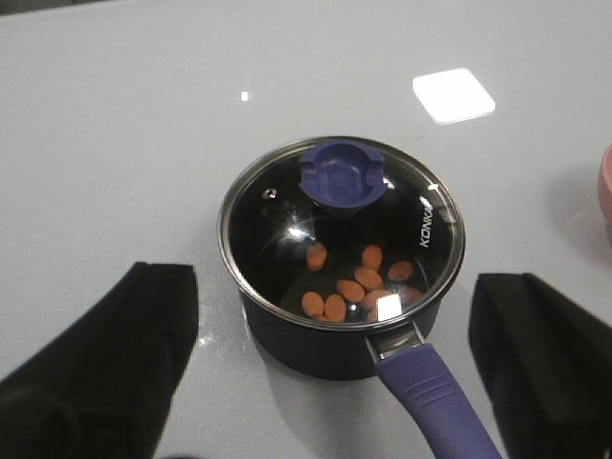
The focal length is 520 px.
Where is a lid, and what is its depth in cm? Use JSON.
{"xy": [337, 261], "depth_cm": 43.8}
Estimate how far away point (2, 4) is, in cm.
84.5
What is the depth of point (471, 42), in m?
0.700
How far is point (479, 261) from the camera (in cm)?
45.3
